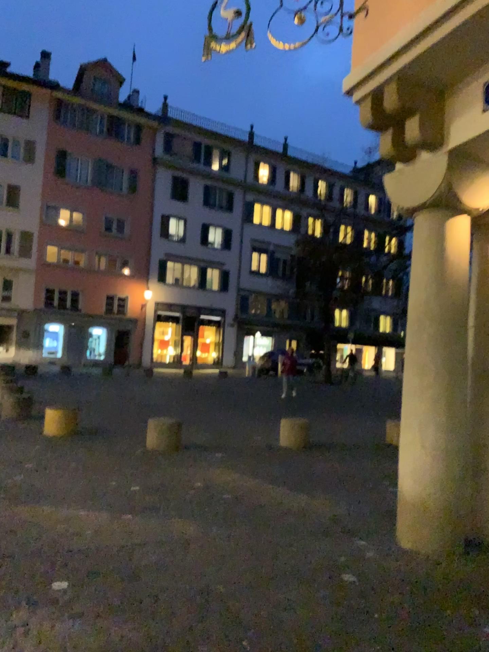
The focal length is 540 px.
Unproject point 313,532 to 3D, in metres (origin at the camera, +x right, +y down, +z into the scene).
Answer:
(0.56, 1.72, 4.37)

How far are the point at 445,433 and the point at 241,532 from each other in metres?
1.77

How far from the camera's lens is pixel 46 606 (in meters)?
2.85

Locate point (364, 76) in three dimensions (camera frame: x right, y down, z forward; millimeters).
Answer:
(935, -1878, 4195)

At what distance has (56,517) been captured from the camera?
4.33 m

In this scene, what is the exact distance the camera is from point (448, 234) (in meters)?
4.35

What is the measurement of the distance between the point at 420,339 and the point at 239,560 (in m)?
2.16

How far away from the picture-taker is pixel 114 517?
14.4 ft

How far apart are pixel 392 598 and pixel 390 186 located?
3.09 meters

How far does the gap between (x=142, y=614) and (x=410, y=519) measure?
7.30 feet

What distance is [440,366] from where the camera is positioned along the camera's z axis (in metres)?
4.29

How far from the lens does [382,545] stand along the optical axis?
13.8 ft

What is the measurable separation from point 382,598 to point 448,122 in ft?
10.7

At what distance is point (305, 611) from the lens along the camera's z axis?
2926 mm

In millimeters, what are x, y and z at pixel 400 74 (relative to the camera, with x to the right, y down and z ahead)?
(1109, -1737, 3840)

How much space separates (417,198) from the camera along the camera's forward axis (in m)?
4.36

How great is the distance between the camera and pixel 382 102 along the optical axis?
4.23 meters
